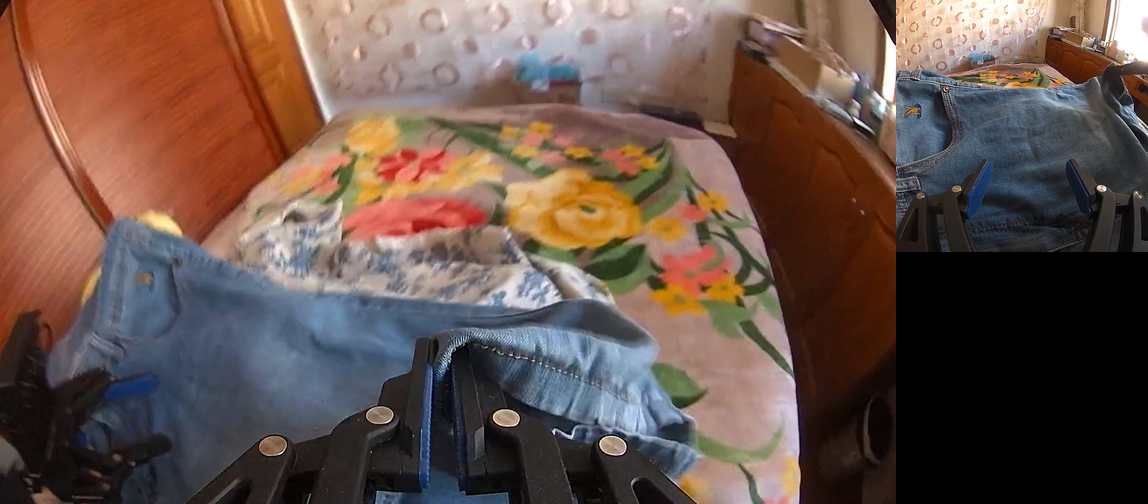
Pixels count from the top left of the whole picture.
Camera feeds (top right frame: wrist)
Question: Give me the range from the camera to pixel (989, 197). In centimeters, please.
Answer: 10.8 centimeters

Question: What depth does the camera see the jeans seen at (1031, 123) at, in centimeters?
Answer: 16.7 centimeters

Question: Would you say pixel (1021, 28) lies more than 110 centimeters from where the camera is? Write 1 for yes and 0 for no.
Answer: 1

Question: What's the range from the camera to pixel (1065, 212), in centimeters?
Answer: 10.2 centimeters

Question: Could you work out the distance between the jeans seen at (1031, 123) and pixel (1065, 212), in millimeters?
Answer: 110 millimeters

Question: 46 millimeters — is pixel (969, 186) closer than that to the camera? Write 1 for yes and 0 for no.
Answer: 0

